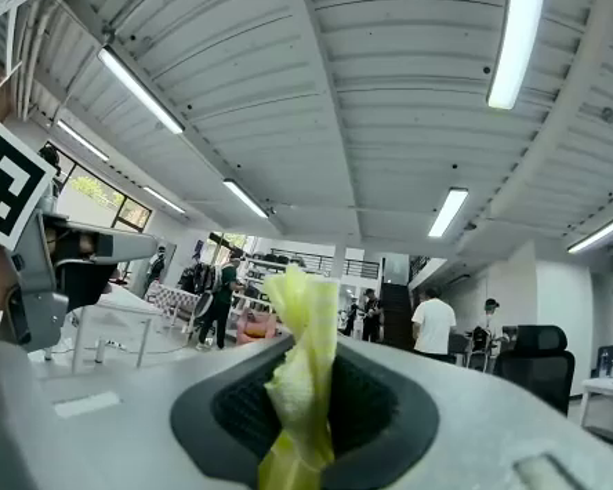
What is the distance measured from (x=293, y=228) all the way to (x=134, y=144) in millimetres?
3704

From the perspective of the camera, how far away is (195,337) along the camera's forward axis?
351.4cm

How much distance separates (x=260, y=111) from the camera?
1.93 metres

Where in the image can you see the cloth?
(303, 315)

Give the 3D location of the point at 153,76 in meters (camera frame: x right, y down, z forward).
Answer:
(-1.681, -1.810, 1.567)

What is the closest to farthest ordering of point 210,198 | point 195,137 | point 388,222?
1. point 195,137
2. point 388,222
3. point 210,198

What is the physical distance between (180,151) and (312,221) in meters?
2.80

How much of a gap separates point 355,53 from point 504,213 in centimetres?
276.1

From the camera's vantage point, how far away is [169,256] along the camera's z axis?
530.0 cm

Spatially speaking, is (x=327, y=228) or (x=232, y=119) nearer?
(x=232, y=119)

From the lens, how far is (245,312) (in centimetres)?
352.3

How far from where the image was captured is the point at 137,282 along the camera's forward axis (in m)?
4.62

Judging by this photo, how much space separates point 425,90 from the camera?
1302 millimetres

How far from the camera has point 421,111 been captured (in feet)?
4.90

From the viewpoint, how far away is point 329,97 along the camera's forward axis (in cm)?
146.3

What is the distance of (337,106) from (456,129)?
1142 millimetres

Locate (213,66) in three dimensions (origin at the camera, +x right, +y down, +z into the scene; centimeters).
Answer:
(-87.8, -164.3, 146.8)

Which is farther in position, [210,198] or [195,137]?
[210,198]
